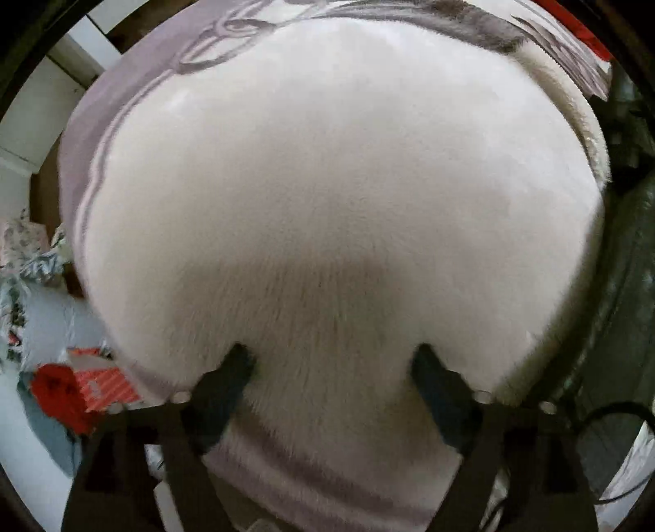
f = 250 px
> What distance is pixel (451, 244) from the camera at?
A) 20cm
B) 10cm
B)
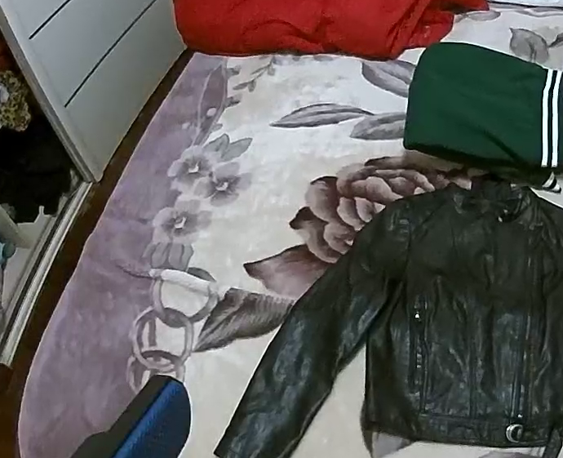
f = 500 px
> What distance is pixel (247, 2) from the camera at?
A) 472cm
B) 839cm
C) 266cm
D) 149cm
D)
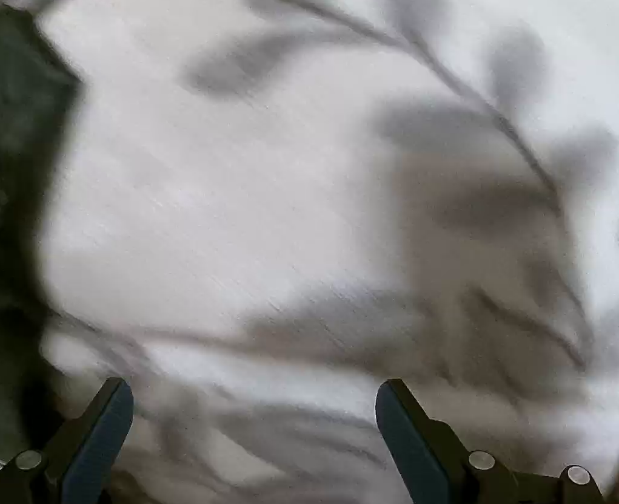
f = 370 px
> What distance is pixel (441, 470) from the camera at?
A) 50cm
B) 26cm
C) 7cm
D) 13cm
C)
